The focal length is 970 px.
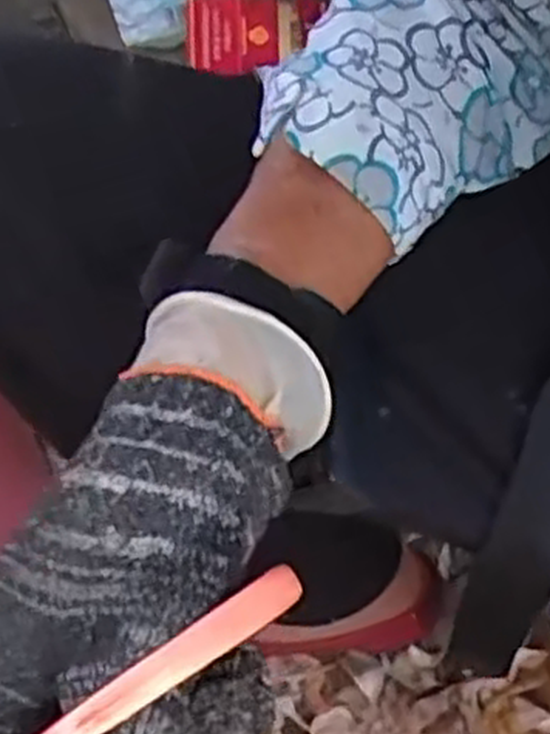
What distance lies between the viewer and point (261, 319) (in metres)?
0.257

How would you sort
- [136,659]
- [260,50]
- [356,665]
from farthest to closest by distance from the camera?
[260,50] → [356,665] → [136,659]

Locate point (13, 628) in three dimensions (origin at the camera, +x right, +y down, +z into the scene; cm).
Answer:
(-5.8, 5.8, 21.7)

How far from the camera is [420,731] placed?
0.625 meters

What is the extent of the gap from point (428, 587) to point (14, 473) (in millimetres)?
264

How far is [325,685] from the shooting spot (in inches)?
25.92

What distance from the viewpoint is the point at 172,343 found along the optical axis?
0.853 ft

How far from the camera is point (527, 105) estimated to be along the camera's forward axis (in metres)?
0.356

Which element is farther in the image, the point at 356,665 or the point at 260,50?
the point at 260,50

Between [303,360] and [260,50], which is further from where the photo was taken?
[260,50]

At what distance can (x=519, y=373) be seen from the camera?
36.3 centimetres

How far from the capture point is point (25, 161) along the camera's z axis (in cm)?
37.4

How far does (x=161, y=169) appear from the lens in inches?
15.31

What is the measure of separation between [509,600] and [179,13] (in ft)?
1.777

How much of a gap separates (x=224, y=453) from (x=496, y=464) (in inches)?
5.80

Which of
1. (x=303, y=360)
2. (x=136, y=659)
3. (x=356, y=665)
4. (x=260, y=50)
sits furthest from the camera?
(x=260, y=50)

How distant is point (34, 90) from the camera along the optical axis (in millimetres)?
372

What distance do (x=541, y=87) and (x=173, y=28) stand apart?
483 millimetres

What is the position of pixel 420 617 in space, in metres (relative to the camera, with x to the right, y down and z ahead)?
(0.095, 0.163, 0.622)

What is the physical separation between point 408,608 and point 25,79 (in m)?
0.395

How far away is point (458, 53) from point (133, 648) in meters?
0.226

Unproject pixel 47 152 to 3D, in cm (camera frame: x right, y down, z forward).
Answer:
(-8.5, -8.0, 37.4)
